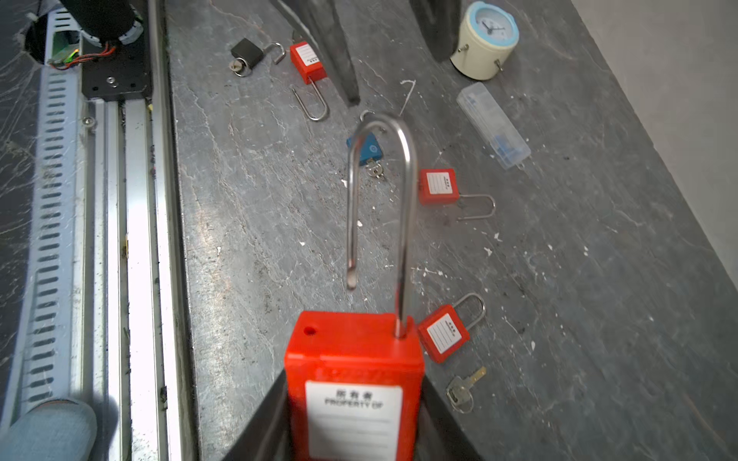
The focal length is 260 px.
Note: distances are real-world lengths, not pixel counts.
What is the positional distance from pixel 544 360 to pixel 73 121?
0.607m

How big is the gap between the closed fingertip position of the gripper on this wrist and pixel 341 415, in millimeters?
19

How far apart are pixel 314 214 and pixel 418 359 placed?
25.5cm

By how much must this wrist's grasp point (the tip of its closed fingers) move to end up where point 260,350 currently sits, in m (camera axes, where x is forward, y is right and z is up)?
(0.173, -0.093, -0.067)

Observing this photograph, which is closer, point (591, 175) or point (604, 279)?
point (604, 279)

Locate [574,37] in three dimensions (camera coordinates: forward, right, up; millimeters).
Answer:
(467, 400, 323)

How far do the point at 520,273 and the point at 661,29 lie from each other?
1.455 feet

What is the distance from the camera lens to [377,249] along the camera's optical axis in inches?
12.29

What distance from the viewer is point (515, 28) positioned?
0.374m

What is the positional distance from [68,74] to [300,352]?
0.464 m

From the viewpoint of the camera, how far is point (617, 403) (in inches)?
11.84

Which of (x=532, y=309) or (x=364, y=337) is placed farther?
(x=532, y=309)

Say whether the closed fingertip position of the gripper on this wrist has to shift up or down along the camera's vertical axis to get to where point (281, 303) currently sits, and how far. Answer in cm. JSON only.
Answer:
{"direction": "down", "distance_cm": 2.5}

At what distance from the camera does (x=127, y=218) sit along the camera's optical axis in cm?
28.6

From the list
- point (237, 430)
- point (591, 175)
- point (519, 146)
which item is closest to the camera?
point (237, 430)

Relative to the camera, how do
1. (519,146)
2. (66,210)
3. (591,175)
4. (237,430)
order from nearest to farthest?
(237,430) < (66,210) < (519,146) < (591,175)

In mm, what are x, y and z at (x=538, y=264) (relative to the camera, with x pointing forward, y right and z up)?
(335, 241, -43)

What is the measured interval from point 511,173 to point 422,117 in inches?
5.81

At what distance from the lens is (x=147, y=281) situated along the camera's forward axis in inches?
10.69

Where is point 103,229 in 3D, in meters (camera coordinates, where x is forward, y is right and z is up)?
(0.277, -0.265, -0.001)

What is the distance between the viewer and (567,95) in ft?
1.396

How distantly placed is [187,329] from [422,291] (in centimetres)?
25.4

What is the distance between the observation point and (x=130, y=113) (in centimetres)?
31.9

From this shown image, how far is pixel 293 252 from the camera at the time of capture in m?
0.298

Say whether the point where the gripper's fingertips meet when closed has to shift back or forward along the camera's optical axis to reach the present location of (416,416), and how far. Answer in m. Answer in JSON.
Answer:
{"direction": "back", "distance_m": 0.017}

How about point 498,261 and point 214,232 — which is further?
point 498,261

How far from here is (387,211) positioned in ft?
1.076
